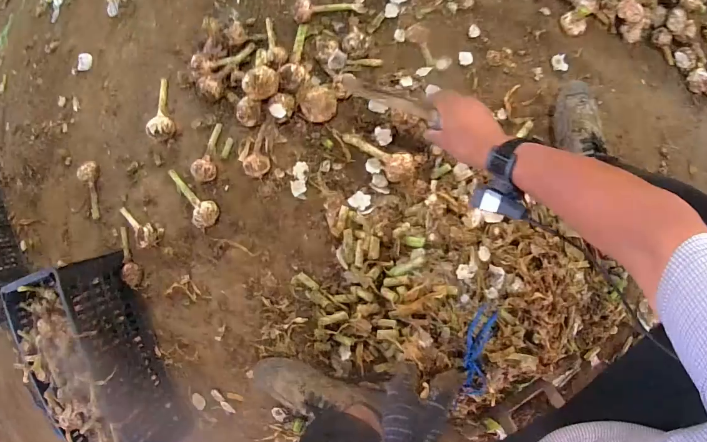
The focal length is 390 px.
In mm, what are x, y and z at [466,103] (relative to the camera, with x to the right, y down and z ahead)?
(150, -161, 489)

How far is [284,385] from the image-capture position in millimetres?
630

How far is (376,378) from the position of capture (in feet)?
2.150

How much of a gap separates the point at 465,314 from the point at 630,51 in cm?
60.2

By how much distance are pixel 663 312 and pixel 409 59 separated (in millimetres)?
584

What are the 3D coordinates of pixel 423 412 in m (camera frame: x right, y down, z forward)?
(0.066, 0.205, 0.368)

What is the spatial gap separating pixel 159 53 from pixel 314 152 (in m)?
0.411

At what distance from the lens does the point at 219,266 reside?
682 millimetres

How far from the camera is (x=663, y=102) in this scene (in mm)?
571

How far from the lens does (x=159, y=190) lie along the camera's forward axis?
0.695 metres

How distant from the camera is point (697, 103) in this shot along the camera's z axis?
0.535 metres

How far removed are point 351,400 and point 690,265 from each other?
21.58 inches

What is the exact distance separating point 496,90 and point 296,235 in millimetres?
444

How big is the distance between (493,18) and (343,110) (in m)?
0.328

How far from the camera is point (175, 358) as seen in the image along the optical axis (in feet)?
2.344

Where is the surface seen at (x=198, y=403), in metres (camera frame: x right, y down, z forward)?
(-0.343, 0.383, 0.703)

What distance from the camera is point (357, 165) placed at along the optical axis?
0.673 meters

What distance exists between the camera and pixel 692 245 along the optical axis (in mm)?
208
